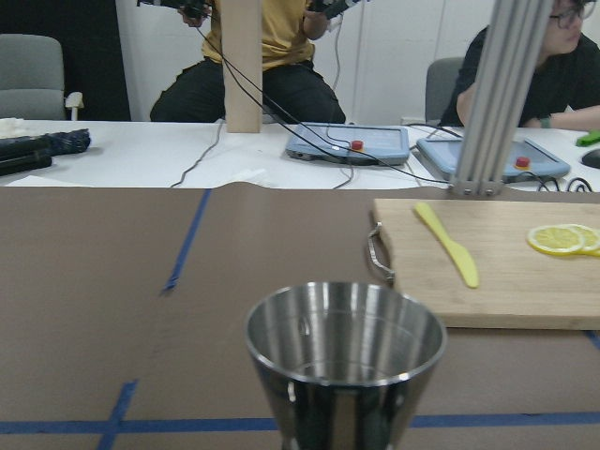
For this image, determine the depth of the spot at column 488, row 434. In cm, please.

30.7 centimetres

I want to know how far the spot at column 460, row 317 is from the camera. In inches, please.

15.5 inches

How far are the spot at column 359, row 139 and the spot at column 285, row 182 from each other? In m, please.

0.278 metres

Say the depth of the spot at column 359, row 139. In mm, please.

1101 millimetres

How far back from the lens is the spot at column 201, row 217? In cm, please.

57.3 centimetres

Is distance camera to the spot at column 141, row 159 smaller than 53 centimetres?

No

